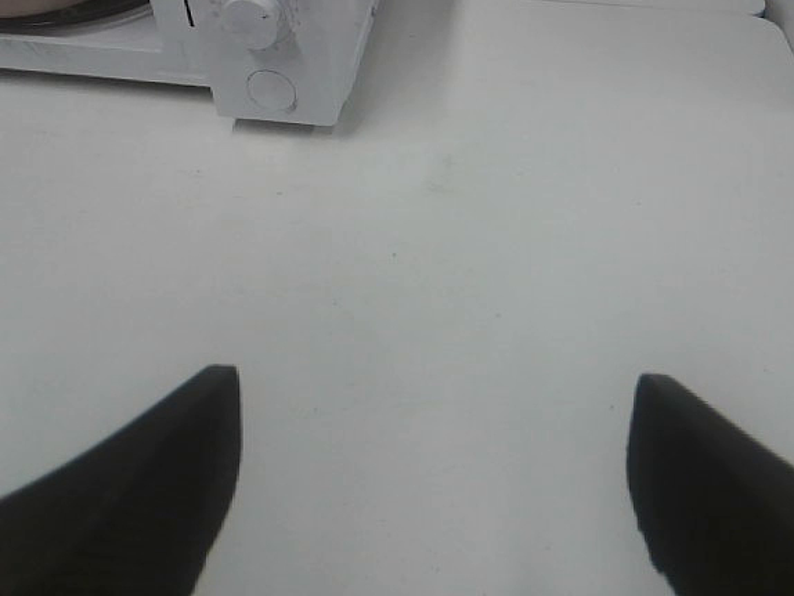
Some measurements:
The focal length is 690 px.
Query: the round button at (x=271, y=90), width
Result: approx. 35mm
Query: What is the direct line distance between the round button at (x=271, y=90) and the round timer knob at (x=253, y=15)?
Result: approx. 71mm
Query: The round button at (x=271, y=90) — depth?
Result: approx. 506mm
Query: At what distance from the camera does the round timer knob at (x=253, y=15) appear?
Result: approx. 444mm
